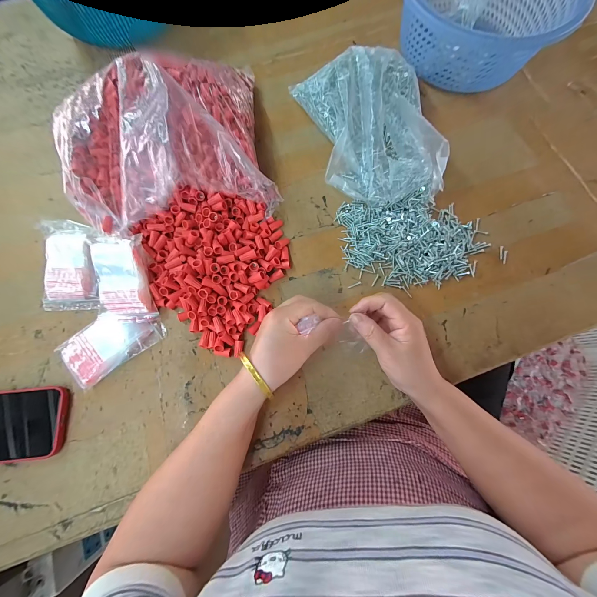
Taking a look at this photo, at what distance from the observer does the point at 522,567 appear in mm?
174

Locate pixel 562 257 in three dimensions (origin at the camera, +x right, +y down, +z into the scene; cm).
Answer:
(38.4, -6.0, 38.2)

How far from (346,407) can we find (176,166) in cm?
39.5

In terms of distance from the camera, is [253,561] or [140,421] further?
[140,421]

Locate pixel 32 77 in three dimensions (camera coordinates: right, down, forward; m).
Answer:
(-0.468, -0.390, 0.462)

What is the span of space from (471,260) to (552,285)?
0.116 meters

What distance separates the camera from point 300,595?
0.169m

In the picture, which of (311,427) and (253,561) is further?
(311,427)

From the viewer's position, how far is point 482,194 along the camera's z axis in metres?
0.415

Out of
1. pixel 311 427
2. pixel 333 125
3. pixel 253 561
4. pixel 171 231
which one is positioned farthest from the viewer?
pixel 333 125

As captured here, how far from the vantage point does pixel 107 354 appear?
0.333 m

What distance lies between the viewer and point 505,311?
14.10 inches

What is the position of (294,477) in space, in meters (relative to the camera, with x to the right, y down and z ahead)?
(-0.005, 0.216, 0.317)

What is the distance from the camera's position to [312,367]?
346 mm

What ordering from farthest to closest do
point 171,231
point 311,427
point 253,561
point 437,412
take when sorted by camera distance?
point 171,231, point 311,427, point 437,412, point 253,561

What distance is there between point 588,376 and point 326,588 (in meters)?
1.377

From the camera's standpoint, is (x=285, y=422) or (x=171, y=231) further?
(x=171, y=231)

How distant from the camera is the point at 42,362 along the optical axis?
348 millimetres

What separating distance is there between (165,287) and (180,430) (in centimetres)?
18.0

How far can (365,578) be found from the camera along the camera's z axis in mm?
175

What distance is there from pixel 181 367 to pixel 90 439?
0.135 m

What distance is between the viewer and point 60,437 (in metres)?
0.317

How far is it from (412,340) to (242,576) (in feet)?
0.799
